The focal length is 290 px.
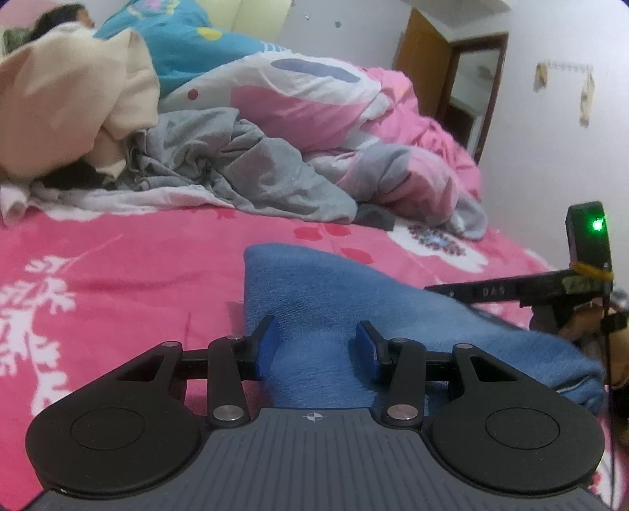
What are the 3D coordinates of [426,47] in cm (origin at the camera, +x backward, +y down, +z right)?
(-209.6, -198.2, 103.9)

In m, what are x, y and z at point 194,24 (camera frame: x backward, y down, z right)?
(-0.432, -0.491, -0.255)

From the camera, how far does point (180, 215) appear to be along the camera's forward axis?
0.353 meters

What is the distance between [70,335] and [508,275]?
0.648 metres

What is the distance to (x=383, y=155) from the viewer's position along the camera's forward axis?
1.821ft

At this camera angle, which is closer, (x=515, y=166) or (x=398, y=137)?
(x=398, y=137)

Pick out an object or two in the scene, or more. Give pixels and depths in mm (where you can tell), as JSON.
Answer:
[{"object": "crumpled grey garment", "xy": [244, 168], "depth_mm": 425}, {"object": "pink flowered bed cover", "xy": [137, 267], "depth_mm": 212}, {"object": "beige garment", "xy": [70, 105]}, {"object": "person", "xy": [63, 15]}, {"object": "brown door", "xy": [420, 66], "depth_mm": 2177}, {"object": "blue fleecy cloth", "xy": [334, 283]}]

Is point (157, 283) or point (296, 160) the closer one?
point (157, 283)

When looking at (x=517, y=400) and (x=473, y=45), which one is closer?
(x=517, y=400)

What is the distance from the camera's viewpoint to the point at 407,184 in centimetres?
53.5

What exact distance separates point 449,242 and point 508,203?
1.633 meters

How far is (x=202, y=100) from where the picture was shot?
17.46 inches

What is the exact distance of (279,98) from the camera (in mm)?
478

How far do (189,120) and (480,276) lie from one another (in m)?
0.540

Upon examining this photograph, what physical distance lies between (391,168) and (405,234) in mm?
134

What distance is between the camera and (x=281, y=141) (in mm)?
454

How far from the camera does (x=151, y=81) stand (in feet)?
1.113

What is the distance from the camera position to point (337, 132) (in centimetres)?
57.5
